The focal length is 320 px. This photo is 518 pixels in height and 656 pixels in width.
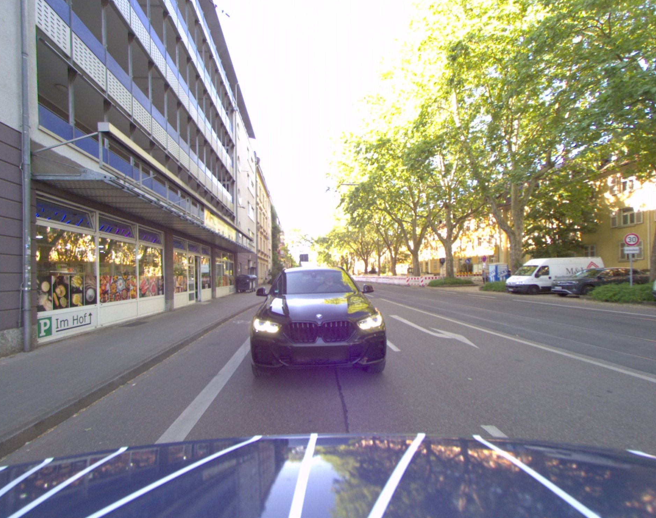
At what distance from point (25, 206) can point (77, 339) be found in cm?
307

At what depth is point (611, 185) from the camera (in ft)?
98.0

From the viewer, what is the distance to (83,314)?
7113 millimetres

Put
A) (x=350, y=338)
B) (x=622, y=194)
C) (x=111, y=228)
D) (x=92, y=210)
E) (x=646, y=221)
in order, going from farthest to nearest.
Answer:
(x=622, y=194) → (x=646, y=221) → (x=111, y=228) → (x=92, y=210) → (x=350, y=338)

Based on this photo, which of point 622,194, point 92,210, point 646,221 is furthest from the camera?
point 622,194

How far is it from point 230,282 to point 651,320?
2105 centimetres

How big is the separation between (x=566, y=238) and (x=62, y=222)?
36486 mm

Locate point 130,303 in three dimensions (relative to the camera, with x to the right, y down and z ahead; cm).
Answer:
(-590, 134, 912)

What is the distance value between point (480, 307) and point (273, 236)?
156ft

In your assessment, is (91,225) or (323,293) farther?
(91,225)

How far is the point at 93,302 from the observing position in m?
7.49

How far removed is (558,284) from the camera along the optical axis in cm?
1862

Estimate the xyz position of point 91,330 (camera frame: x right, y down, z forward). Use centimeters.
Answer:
(-576, 173, 734)

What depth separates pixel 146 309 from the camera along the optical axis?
10148 millimetres

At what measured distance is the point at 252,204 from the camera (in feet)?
109

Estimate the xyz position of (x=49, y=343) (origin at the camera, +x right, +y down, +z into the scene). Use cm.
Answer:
(-565, 172, 609)

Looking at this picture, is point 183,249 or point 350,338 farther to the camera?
point 183,249

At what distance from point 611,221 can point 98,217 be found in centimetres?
3835

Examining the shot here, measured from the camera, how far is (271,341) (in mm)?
4205

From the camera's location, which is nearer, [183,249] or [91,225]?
[91,225]

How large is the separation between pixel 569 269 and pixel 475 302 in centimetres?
907

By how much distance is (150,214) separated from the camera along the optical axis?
8.40m

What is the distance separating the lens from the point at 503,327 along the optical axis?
9.08 meters
